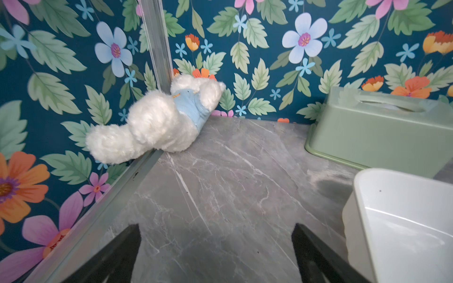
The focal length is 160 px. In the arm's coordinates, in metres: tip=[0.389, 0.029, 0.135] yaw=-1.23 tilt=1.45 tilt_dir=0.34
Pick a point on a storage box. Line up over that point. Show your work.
Storage box: at (404, 221)
Where the gripper would land: below the picture
Error right in the picture ~ 0.257 m
Error up in the picture ~ 0.072 m
Picture right, in the arm's axes = (cos(yaw), sin(yaw)) = (cos(-1.23), sin(-1.23)) = (0.334, -0.942)
Picture up, in the arm's axes = (-sin(yaw), cos(yaw)) = (0.942, 0.334)
Move = error right * picture right + error up * picture up = 0.257 * (0.334, -0.942) + 0.072 * (0.942, 0.334) = (0.154, -0.218) m
New position = tip + move = (0.389, 0.029) + (0.154, -0.218) = (0.543, -0.189) m
Distance to move = sqrt(0.154**2 + (-0.218)**2) = 0.267 m
Lined up before moving (within 0.02 m)? 0.267 >= 0.02, so no
